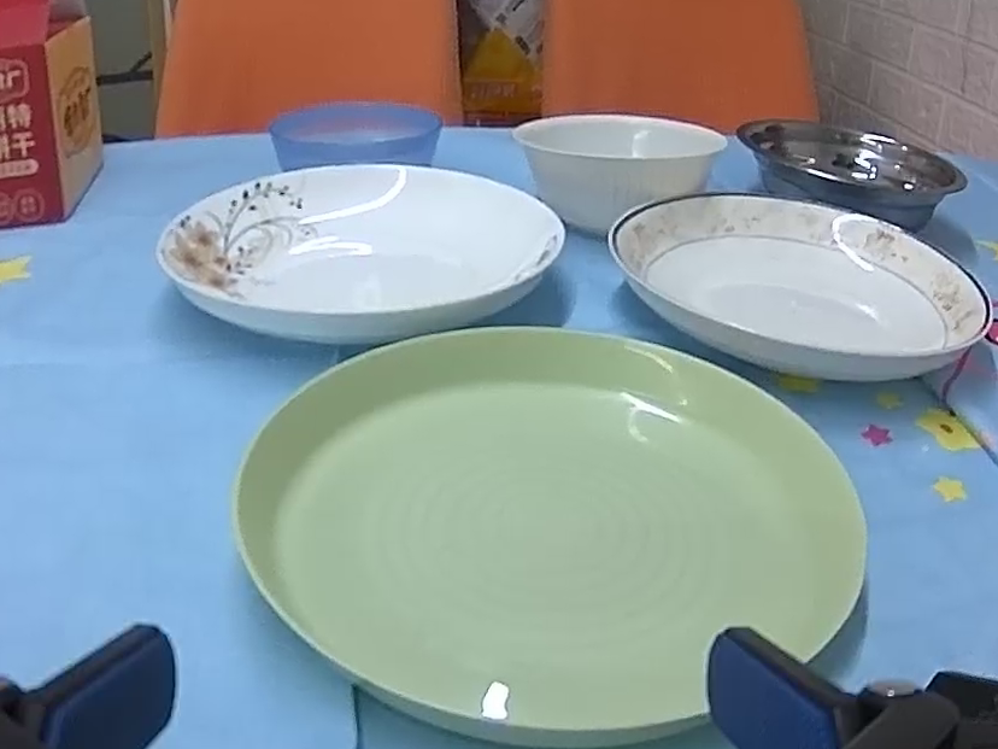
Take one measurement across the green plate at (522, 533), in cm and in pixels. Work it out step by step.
Actual size ≈ 17.5 cm
Edge pixels: (234, 515), (863, 558)
Apparent size = √((863 − 234)² + (558 − 515)²) = 630 px
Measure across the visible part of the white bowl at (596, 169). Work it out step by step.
Actual size ≈ 9.0 cm
Edge pixels: (533, 174), (708, 174)
Apparent size = 708 − 533 = 175 px
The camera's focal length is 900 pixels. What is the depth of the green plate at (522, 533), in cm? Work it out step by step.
Distance = focal length × actual size ÷ apparent size = 900 × 17.5 ÷ 630 = 25.0 cm
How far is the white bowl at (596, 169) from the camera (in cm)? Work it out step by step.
Distance = focal length × actual size ÷ apparent size = 900 × 9.0 ÷ 175 = 46.3 cm
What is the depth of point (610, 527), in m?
0.266
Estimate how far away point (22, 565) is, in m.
0.241
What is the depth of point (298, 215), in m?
0.451
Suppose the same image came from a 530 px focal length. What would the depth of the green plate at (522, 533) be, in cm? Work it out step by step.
Distance = focal length × actual size ÷ apparent size = 530 × 17.5 ÷ 630 = 14.7 cm
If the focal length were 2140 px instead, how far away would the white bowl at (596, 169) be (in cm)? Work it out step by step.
Distance = focal length × actual size ÷ apparent size = 2140 × 9.0 ÷ 175 = 110.1 cm
